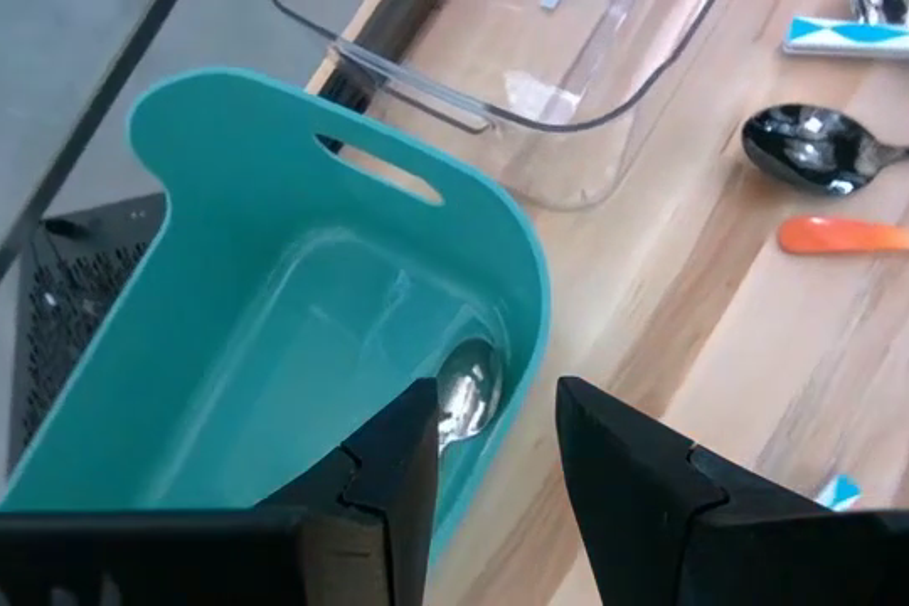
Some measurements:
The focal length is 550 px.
1. Laying a cloth over one half of the frame, left or right, which half leaves the part of the teal bin near <310, 288> covered?
left
2. To nudge the orange-handled spoon near <810, 234> with the gripper, which way should the gripper head, right or left, from the camera's view?
right
3. For the quickest grab of the teal bin near <310, 288>, should the gripper parked at the right or left edge of the picture be used?
left
